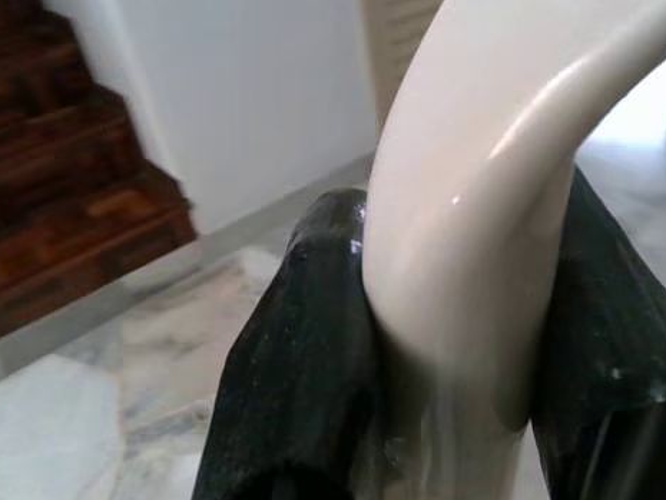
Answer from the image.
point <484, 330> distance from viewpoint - 6.0cm
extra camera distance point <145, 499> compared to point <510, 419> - 88.4cm
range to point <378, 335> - 6.5cm
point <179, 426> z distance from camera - 105.0cm
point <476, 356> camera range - 6.2cm
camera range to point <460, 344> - 6.1cm
